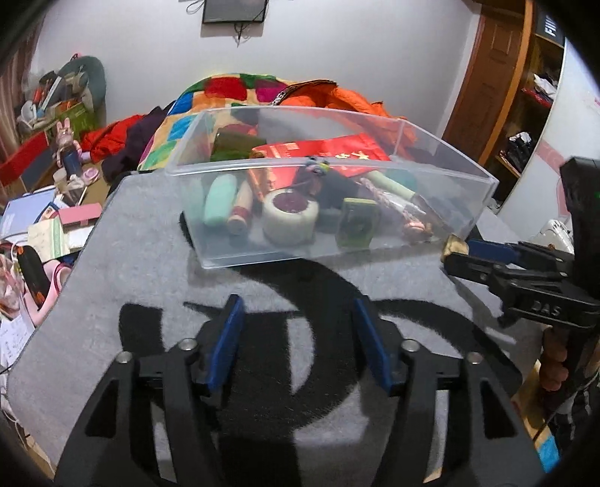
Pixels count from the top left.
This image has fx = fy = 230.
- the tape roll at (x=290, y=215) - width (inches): 1.2
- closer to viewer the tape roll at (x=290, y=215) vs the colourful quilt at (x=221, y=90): tape roll
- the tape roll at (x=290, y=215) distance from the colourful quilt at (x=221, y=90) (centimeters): 74.7
